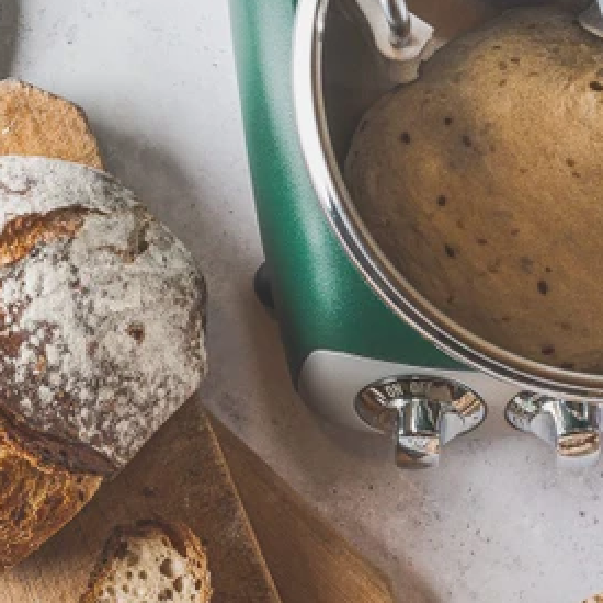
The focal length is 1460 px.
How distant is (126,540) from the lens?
37.9 inches

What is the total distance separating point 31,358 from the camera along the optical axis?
86cm

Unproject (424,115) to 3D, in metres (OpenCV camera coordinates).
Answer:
(0.07, -0.10, 0.81)

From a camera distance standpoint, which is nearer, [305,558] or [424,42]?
[424,42]

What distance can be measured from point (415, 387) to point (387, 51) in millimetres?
212

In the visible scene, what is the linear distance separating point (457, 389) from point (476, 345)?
141 mm

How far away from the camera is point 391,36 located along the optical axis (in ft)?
2.54

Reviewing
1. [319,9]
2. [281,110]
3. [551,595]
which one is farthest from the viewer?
[551,595]

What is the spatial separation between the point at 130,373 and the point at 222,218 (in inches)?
8.8

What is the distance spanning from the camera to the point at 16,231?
0.87m

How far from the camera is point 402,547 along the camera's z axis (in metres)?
1.07

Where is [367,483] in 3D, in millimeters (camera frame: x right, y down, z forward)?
(48, 134, 1072)

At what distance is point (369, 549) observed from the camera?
1.07 m

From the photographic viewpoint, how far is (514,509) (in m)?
1.07

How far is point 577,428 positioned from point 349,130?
0.23 metres

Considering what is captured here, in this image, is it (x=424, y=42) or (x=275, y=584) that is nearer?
(x=424, y=42)

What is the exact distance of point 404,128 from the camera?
31.7 inches

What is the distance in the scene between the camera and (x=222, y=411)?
1079 millimetres

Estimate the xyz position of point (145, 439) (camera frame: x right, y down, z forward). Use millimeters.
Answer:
(-99, 88, 925)

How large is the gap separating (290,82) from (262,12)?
5 centimetres

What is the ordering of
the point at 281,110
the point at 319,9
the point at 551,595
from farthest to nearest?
the point at 551,595, the point at 281,110, the point at 319,9

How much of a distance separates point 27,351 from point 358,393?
0.21 metres

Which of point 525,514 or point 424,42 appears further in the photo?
point 525,514
